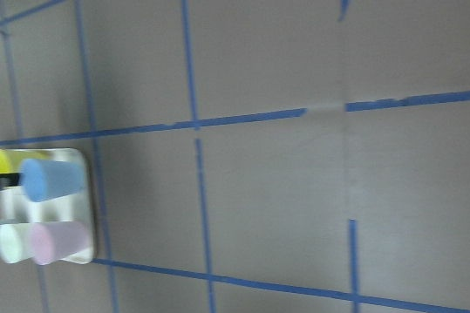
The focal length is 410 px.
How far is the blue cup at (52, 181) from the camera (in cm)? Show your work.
Actual size ~ 6.6 cm
Edges: (52, 160), (52, 198)
Size in the image = 198 - 160 = 38 px
Depth = focal length * actual size / size in the image = 410 * 6.6 / 38 = 71.2 cm
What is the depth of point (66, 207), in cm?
79.8
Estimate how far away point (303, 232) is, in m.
0.54
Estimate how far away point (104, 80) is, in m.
0.69
